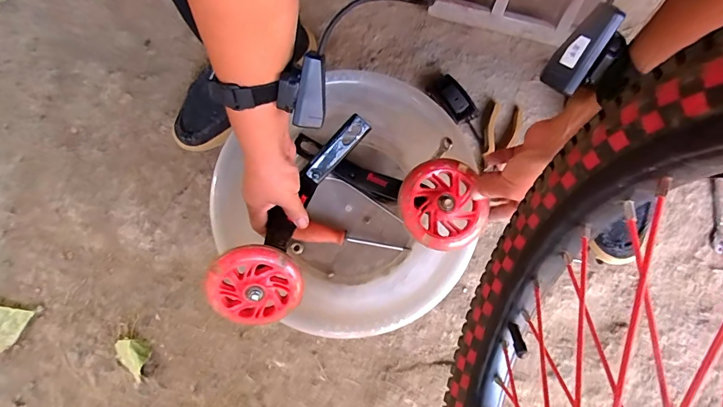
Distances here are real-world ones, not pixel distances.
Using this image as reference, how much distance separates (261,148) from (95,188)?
0.407 metres

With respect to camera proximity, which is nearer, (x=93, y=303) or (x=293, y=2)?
(x=293, y=2)

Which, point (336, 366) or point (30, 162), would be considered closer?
point (336, 366)

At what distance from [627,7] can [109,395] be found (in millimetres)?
1045

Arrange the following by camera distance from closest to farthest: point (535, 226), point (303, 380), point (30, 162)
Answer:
point (535, 226) < point (303, 380) < point (30, 162)

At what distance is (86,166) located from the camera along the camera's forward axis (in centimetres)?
66.2

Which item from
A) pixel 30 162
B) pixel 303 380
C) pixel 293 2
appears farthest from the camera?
pixel 30 162

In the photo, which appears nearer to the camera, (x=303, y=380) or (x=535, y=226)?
(x=535, y=226)

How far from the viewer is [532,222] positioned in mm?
303

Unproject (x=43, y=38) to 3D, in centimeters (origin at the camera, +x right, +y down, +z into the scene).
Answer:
(-54.6, -28.3, 68.5)

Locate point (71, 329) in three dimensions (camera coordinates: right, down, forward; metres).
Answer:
(-0.436, 0.190, 0.602)

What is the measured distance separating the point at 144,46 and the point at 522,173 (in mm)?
654

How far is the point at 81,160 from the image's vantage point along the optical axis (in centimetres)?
66.1

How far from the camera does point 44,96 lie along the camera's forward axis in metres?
0.658

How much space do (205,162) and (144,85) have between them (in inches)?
7.10

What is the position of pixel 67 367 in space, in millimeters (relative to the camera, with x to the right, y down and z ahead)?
(-435, 243, 592)

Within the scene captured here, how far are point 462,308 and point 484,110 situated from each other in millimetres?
317

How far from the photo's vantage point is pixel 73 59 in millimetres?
674

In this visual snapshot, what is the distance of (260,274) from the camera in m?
0.446

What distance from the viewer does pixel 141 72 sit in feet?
2.231

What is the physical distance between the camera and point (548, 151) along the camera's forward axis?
0.368 m

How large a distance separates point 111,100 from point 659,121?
29.43 inches

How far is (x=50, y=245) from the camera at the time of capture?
2.078 feet
